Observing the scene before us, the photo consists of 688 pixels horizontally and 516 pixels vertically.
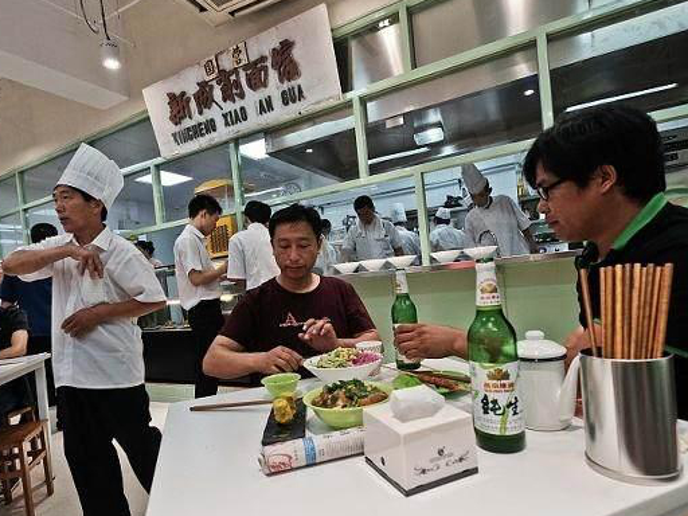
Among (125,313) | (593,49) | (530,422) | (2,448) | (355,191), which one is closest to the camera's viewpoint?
(530,422)

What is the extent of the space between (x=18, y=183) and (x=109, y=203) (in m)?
5.47

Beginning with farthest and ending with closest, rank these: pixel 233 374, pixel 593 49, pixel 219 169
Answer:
1. pixel 219 169
2. pixel 593 49
3. pixel 233 374

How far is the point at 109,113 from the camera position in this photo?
4.90m

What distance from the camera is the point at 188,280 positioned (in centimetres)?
339

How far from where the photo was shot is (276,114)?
3682 millimetres

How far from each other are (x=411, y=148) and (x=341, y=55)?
959 millimetres

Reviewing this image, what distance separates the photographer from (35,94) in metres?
5.69

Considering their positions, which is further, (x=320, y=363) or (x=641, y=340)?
(x=320, y=363)

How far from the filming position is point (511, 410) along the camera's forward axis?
0.76m

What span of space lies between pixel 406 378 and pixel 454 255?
1989 mm

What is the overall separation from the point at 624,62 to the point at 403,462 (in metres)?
3.01

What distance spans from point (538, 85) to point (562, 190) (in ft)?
7.14

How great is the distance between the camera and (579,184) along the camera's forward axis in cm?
101

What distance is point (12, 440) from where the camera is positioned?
216 cm

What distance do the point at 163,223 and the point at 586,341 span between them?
14.8ft

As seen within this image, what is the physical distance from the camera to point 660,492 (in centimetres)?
64

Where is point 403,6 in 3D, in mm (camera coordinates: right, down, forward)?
(432, -1840, 3235)

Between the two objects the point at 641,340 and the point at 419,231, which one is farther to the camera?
the point at 419,231

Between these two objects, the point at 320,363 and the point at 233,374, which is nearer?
the point at 320,363

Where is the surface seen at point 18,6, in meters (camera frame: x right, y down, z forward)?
(-2.81, -2.17, 3.66)

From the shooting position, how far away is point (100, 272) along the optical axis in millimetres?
1727

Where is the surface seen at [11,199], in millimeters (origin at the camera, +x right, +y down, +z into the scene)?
(-4999, -877, 6377)
